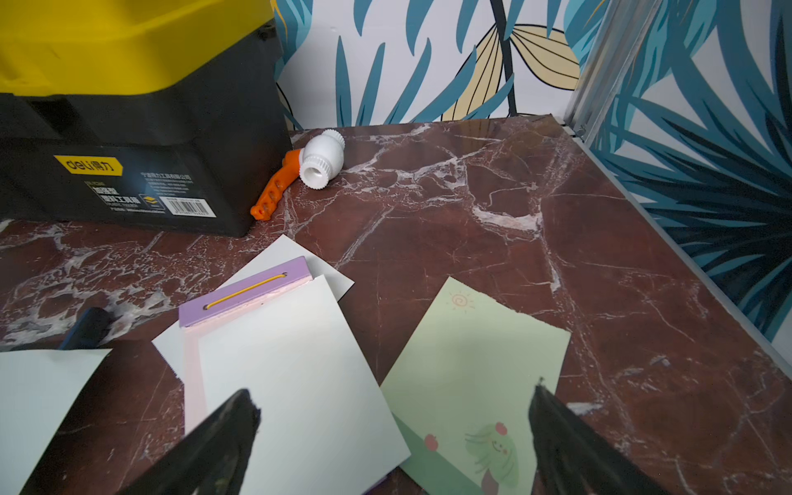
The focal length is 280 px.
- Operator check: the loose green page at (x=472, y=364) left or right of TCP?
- Right for the loose green page at (x=472, y=364).
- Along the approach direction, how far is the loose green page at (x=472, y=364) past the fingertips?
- 7.0 cm or so.
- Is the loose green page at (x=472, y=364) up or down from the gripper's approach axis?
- You'd move down.
